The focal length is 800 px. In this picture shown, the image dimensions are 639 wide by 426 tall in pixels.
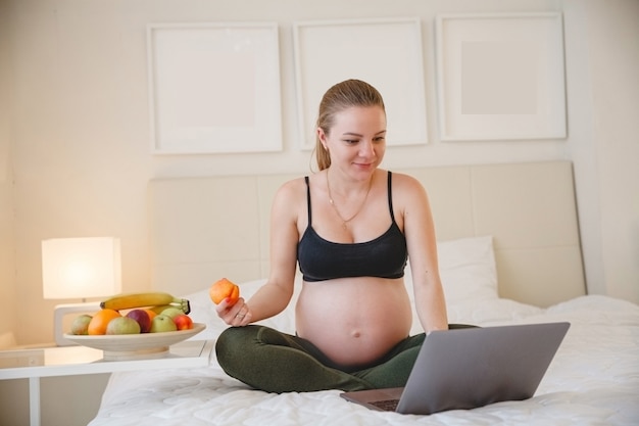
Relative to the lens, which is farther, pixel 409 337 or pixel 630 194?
pixel 630 194

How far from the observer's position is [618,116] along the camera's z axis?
419cm

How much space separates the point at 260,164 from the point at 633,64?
6.64 ft

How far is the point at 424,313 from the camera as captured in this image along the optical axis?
2.34 meters

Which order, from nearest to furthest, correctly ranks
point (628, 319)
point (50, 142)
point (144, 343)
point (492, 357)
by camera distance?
point (492, 357)
point (144, 343)
point (628, 319)
point (50, 142)

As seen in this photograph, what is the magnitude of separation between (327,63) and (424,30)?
58 cm

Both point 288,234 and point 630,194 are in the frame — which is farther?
point 630,194

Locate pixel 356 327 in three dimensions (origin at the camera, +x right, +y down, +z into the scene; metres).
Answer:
(0.11, 0.34, 2.37)

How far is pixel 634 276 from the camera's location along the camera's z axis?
4.17m

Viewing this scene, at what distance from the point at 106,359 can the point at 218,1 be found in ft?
8.47

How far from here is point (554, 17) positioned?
14.5 ft

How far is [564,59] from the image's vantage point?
443 centimetres

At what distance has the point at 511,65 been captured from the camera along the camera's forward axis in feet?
14.5

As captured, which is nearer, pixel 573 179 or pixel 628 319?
pixel 628 319

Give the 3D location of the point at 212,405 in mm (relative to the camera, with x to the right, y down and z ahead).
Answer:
(-254, 458, 1911)

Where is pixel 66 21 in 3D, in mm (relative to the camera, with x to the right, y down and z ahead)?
(-1311, -991, 4160)

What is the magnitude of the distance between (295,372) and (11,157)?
2591 millimetres

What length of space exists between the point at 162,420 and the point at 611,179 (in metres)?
3.06

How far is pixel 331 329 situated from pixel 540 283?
2207mm

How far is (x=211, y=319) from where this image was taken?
3291 mm

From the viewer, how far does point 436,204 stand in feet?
13.8

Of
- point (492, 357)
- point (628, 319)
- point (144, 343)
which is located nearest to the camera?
point (492, 357)

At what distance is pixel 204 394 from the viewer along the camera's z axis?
2.08 m
